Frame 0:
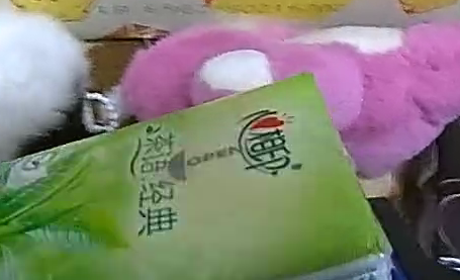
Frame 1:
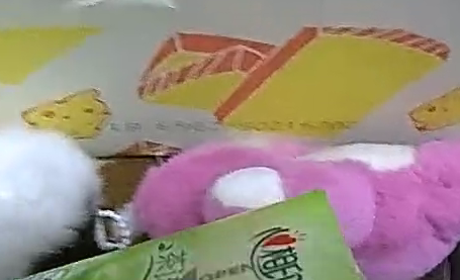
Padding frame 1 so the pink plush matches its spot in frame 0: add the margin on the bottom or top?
bottom
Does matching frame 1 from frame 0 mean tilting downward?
no
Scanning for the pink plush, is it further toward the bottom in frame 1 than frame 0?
yes
